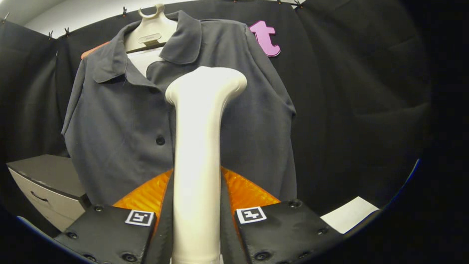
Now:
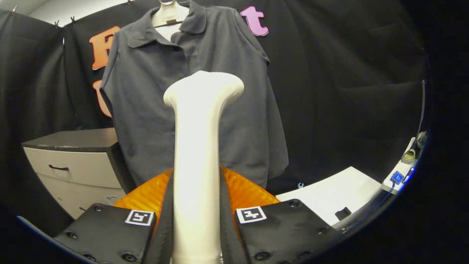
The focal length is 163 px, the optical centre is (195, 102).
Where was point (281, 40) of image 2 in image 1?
[294, 61]
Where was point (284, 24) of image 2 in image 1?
[298, 42]
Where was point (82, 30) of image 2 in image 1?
[76, 43]
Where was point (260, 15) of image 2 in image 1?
[271, 31]
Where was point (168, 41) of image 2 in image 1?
[142, 76]
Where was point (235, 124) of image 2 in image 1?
hidden
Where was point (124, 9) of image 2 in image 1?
[119, 22]
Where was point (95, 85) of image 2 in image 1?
hidden
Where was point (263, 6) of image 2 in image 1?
[274, 20]
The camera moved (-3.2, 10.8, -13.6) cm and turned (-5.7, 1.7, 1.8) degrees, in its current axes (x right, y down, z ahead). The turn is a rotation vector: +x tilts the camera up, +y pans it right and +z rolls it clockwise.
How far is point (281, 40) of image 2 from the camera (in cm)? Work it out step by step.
In image 1: (294, 61)
Lens distortion: too large to triangulate
Depth ~ 95.8 cm
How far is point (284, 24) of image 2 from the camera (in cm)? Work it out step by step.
In image 1: (298, 42)
Lens distortion: too large to triangulate
Depth ~ 94.9 cm
